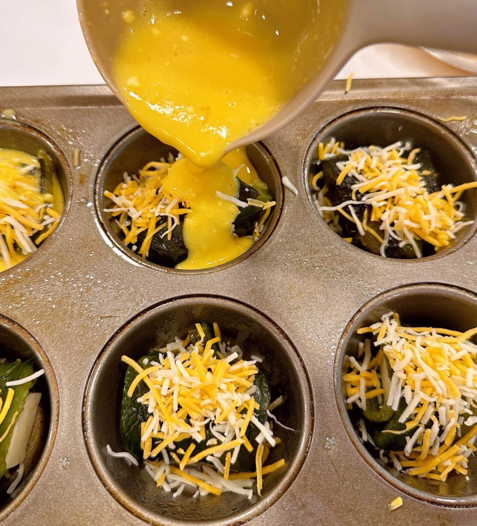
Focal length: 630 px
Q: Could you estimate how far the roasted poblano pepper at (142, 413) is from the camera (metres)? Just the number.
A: 0.210
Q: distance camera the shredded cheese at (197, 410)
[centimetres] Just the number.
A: 20.1
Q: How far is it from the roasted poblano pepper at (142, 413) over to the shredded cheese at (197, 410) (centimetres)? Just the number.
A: 2.1
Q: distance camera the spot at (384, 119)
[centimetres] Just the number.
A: 25.7
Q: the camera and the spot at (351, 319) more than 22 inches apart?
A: nope
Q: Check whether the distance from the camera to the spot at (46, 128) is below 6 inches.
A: nope
